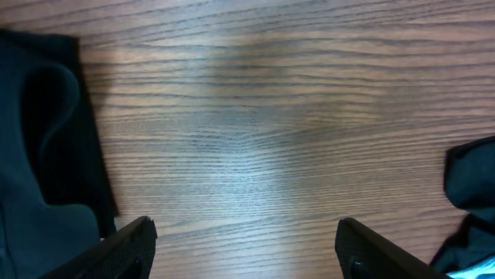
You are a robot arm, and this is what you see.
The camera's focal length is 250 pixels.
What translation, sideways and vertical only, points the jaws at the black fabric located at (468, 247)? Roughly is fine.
Right: 212mm, down: 122mm.
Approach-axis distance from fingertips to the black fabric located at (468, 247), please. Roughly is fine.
Roughly 102mm.
